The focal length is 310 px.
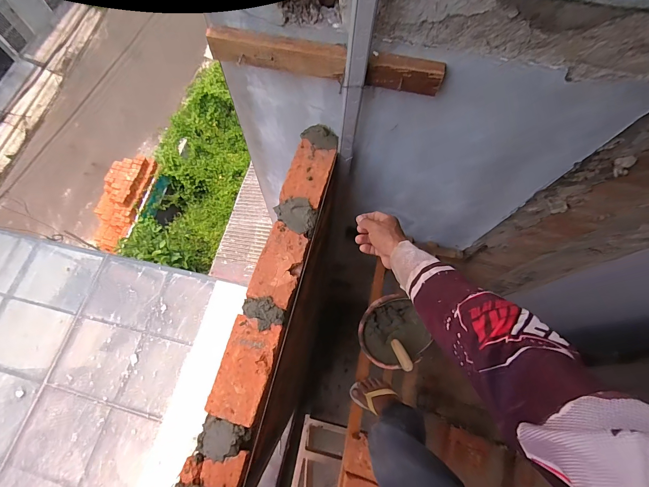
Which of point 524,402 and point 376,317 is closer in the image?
point 524,402

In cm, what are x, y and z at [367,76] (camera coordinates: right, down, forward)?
(8.2, -31.9, 60.0)

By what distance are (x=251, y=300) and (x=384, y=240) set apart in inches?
12.59

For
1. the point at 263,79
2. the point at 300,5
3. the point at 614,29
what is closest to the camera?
the point at 614,29

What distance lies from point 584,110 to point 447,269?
1.434ft

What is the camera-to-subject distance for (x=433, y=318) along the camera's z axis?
17.60 inches

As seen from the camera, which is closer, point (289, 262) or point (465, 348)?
point (465, 348)

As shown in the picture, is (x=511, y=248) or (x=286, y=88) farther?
(x=511, y=248)

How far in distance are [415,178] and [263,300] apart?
59.3 cm

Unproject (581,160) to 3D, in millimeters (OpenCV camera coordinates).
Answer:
(589, -191, 718)

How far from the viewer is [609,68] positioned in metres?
0.51

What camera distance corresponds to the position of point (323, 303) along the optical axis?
2733 millimetres

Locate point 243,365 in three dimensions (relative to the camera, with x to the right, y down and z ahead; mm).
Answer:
(-162, 245, 631)

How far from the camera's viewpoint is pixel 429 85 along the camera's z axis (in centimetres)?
58.7

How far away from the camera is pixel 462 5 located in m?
0.48

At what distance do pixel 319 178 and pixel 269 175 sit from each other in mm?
375

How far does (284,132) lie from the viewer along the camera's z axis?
2.892ft

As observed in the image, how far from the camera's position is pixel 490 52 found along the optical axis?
1.780 ft

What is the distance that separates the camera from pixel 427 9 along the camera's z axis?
501 millimetres

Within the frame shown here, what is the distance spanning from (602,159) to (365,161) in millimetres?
559

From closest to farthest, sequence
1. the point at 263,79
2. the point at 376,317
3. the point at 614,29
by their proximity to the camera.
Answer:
the point at 614,29, the point at 263,79, the point at 376,317

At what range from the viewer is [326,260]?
2626mm

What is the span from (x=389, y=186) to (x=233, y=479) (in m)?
0.85
